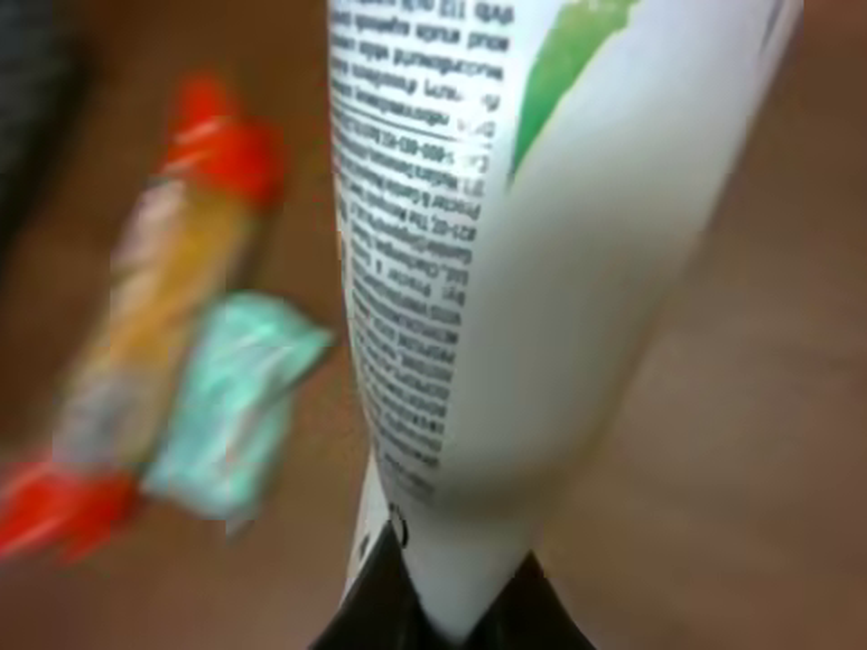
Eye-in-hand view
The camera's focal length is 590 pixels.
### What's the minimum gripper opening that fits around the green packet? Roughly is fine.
7 centimeters

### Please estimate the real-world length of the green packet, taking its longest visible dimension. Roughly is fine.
14 centimeters

